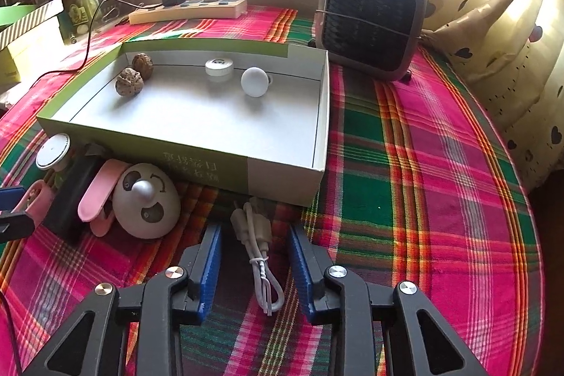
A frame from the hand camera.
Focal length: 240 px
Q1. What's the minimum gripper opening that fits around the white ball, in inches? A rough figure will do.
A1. 1 inch

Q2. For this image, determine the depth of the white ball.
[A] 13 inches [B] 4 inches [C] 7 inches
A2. C

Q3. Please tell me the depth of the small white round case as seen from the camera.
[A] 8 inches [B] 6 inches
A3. A

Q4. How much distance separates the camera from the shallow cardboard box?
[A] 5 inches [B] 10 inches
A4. A

